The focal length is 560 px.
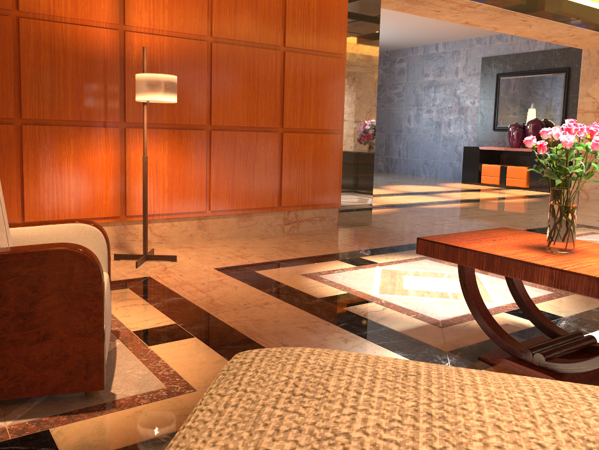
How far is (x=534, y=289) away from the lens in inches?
157

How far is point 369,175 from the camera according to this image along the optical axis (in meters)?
6.47

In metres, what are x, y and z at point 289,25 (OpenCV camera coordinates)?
(-0.10, -1.98, 5.52)

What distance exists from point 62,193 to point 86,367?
109 inches

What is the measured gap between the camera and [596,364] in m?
2.29

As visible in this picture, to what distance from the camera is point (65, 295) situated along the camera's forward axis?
6.82 ft

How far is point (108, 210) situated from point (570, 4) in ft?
23.7

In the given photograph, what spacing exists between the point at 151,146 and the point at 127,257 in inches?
40.6

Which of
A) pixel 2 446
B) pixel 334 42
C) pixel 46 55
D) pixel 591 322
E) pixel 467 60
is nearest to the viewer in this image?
pixel 2 446

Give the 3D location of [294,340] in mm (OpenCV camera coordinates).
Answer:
(-27, 580, 2874)

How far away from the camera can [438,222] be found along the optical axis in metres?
6.99

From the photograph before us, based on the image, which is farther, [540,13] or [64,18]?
[540,13]

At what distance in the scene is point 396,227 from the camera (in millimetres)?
6503

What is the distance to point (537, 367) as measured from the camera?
8.23ft

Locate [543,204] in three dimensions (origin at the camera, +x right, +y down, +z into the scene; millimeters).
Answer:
(4006, -336, 9259)

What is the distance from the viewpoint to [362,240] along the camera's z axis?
5.62 m

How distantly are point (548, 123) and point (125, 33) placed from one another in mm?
10091

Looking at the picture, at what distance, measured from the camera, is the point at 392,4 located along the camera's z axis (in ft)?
23.6

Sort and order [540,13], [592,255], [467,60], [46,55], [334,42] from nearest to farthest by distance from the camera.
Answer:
1. [592,255]
2. [46,55]
3. [334,42]
4. [540,13]
5. [467,60]

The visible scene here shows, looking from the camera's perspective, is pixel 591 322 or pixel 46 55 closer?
pixel 591 322

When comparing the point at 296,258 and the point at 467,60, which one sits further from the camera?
the point at 467,60

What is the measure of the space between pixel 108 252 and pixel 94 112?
7.51ft

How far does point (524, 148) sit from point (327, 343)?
35.1ft
